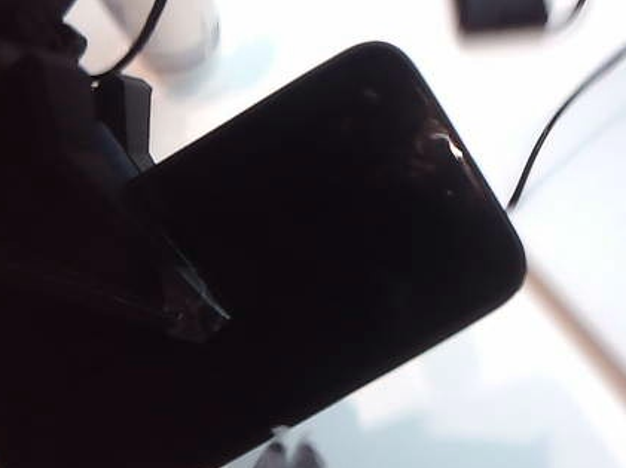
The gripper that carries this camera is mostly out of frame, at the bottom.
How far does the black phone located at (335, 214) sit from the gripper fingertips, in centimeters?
7 cm
